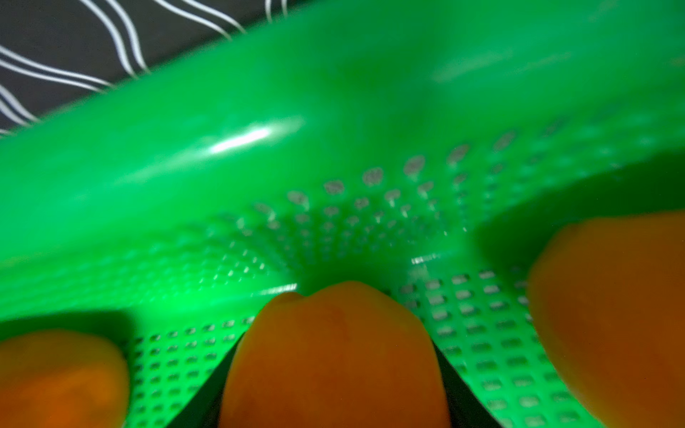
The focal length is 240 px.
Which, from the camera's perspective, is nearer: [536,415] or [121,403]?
[536,415]

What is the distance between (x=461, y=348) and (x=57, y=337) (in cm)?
18.4

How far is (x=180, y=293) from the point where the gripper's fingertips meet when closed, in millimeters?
74

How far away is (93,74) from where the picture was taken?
0.13 m

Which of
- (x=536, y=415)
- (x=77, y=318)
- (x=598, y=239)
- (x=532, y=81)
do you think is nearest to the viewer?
(x=532, y=81)

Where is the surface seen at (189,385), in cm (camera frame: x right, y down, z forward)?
(-7.3, 8.4, 12.2)

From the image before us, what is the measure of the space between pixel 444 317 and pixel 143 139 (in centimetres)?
11.4

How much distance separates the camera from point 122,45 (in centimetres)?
12.5

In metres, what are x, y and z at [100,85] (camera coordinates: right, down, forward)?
(-0.134, -0.067, 0.139)

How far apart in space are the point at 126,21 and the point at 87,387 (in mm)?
162

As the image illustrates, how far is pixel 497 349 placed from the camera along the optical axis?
9.7cm

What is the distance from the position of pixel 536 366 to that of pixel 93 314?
7.69 inches

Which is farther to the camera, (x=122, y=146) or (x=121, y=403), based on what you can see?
(x=121, y=403)

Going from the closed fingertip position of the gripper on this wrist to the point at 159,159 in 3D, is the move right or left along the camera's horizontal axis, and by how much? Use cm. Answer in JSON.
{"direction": "left", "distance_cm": 3.2}

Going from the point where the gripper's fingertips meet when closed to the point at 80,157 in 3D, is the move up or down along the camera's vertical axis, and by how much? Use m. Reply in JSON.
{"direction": "up", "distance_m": 0.060}

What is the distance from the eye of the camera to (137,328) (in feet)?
0.42

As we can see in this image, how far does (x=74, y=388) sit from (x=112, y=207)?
0.11 metres

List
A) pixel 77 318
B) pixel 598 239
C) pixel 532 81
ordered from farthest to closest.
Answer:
pixel 77 318
pixel 598 239
pixel 532 81

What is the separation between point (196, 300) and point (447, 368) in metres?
0.11

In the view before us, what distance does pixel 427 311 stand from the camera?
0.339 ft

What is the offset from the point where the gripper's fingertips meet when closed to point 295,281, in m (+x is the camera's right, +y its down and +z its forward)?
(-0.018, -0.019, 0.018)

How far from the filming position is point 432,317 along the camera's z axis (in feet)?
0.34

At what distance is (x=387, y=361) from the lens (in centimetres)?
6.3

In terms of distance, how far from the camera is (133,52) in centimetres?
12.8

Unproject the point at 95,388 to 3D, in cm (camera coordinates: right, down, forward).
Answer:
(-10.9, 7.7, 11.0)

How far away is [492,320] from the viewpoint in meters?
0.10

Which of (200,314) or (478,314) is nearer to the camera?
(478,314)
